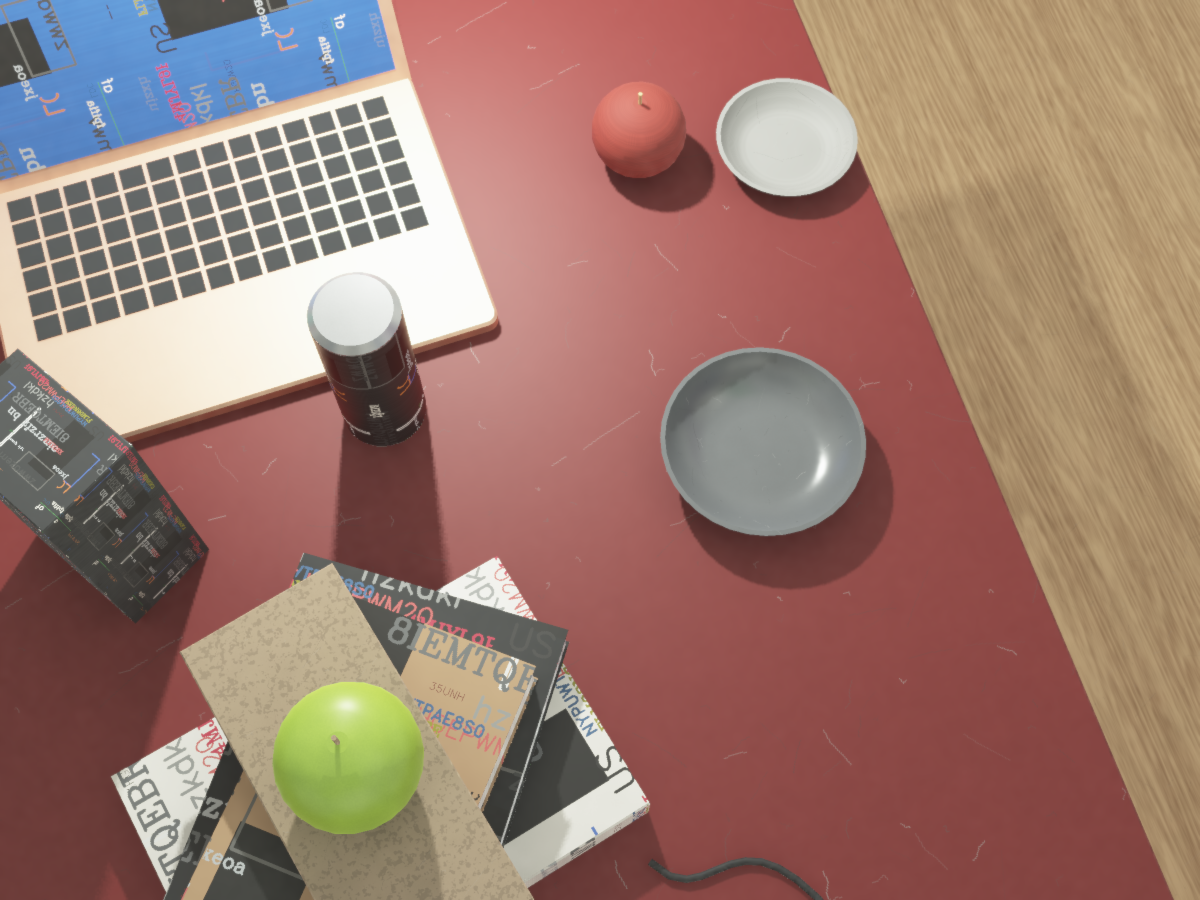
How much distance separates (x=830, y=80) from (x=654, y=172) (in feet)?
3.68

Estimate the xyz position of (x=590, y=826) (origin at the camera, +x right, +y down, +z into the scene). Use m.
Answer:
(-0.005, 0.208, 0.802)

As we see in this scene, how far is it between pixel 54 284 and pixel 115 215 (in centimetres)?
6.2

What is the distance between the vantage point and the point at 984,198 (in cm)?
193.6

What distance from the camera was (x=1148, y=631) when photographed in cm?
170.1

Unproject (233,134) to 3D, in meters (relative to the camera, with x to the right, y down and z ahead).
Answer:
(-0.252, -0.217, 1.001)

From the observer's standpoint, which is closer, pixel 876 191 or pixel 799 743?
pixel 799 743

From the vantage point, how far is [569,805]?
807 millimetres

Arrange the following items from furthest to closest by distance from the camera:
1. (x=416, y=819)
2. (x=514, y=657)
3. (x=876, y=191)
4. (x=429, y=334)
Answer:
1. (x=876, y=191)
2. (x=429, y=334)
3. (x=514, y=657)
4. (x=416, y=819)

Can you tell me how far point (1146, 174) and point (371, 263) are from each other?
4.430 ft

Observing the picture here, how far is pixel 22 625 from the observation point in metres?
0.88

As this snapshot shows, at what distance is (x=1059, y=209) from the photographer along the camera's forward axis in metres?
1.93

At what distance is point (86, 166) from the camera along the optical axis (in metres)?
0.99

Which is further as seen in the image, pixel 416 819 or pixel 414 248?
pixel 414 248

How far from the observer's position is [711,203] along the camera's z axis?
0.99m

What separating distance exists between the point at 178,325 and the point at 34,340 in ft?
0.30

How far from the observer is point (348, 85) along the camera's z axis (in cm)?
101.0
